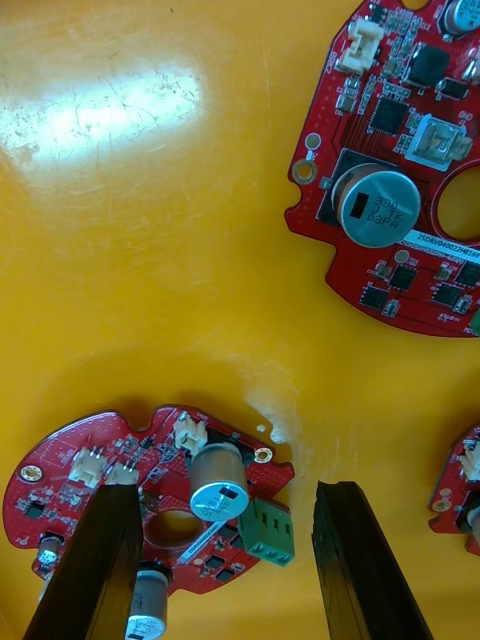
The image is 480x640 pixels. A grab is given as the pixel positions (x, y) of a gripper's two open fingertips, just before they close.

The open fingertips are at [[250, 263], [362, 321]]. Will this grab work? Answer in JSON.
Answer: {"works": false, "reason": "misses"}

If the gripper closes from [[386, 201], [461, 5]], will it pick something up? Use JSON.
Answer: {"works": false, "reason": "finger_hits_object"}

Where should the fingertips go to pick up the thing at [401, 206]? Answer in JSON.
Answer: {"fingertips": [[325, 279], [401, 117]]}

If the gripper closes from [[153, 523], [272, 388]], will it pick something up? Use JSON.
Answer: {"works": true}

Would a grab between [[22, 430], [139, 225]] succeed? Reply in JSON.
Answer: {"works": false, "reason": "misses"}

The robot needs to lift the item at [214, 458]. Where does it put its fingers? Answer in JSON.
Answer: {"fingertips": [[162, 496], [246, 415]]}

